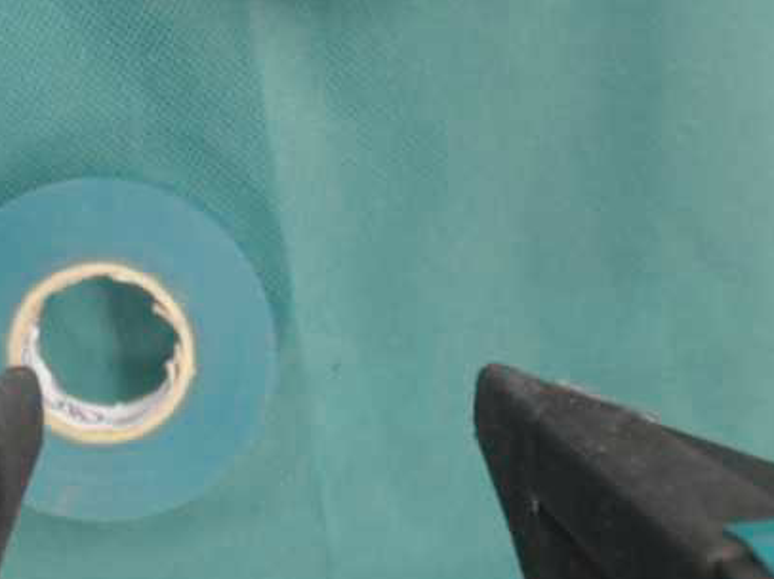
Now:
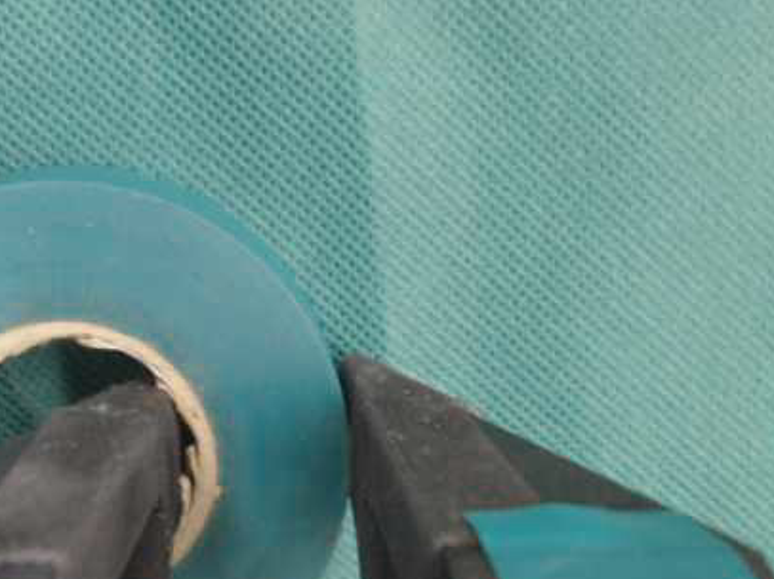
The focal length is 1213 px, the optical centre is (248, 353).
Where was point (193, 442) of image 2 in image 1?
[178, 341]
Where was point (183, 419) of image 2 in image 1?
[163, 327]
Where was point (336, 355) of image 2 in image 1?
[265, 289]
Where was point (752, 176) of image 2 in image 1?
[517, 176]
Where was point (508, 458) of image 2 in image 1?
on the gripper
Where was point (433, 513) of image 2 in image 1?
on the gripper
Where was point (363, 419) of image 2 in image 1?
on the gripper
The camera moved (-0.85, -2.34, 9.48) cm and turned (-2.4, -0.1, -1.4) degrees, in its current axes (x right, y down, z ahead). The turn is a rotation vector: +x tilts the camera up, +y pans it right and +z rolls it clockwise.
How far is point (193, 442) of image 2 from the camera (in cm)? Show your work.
Same point in image 1: (178, 341)
Lens distortion: small
Without the rotation = (178, 341) rotated by (2.4, 0.1, 1.4) degrees = (181, 288)
Parallax in y = 288 - 442 = -154 px
Pixels from centre = 288 - 353 = -65 px
Depth = (focal length * move down - pixels from centre * move ahead) / parallax = (1213 * (-2.34) - (-65) * 9.48) / (-154) = (-2838.42 - (-616.2)) / (-154) = -2222.22 / (-154) = 14.4 cm
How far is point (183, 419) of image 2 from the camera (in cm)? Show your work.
Same point in image 1: (163, 327)
Lens distortion: small
Without the rotation = (163, 327) rotated by (2.4, 0.1, 1.4) degrees = (166, 274)
Parallax in y = 274 - 419 = -145 px
Pixels from centre = 274 - 353 = -79 px
Depth = (focal length * move down - pixels from centre * move ahead) / parallax = (1213 * (-2.34) - (-79) * 9.48) / (-145) = (-2838.42 - (-748.92)) / (-145) = -2089.5 / (-145) = 14.4 cm
